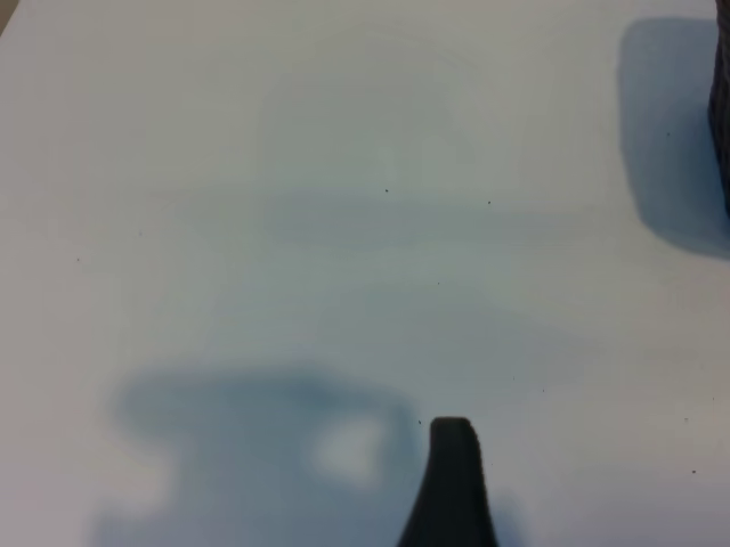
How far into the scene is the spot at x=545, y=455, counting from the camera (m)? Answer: About 0.239 meters
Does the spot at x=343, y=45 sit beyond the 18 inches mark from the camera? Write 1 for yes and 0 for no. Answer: 0
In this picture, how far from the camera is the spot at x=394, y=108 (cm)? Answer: About 33.0 centimeters
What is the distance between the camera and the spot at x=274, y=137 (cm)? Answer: About 32.0 centimeters
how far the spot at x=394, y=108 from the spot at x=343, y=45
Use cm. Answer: About 5.9 centimeters
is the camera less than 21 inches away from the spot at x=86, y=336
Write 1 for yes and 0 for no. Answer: 1
